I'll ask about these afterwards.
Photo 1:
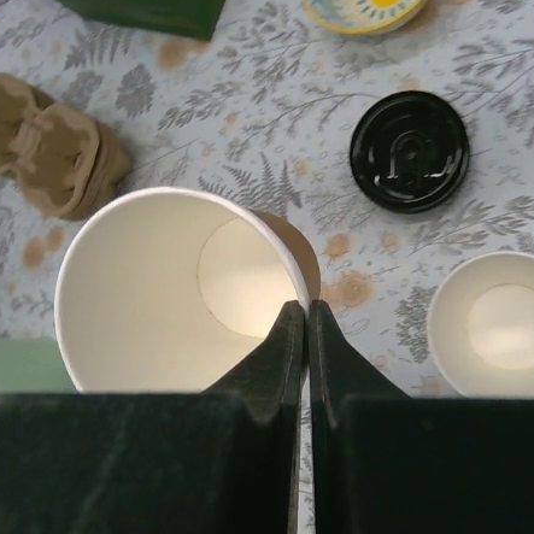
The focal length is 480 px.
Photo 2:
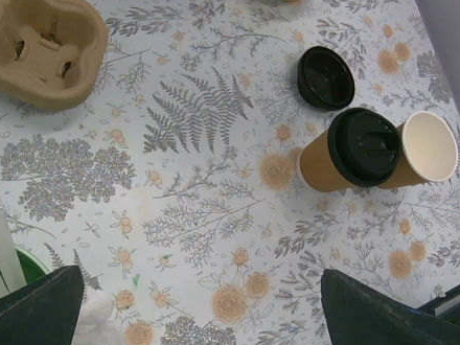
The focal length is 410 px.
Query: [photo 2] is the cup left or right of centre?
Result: Right
